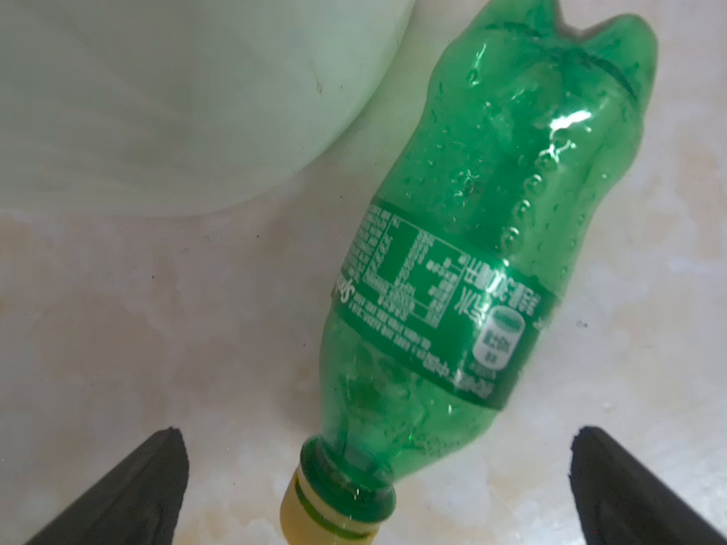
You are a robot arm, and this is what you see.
Question: Starting above the green plastic bottle at x=524, y=143, does the gripper need to move right in the image to reach the yellow cap at x=327, y=536?
Answer: No.

Question: If the green plastic bottle at x=524, y=143 were moved to the other side of the yellow cap at x=327, y=536, which way would it travel in the picture, right or left?
Answer: Left.

Question: Rotating the picture 90 degrees counterclockwise, which would sit farther right, the yellow cap at x=327, y=536 or the green plastic bottle at x=524, y=143?
Answer: The yellow cap.

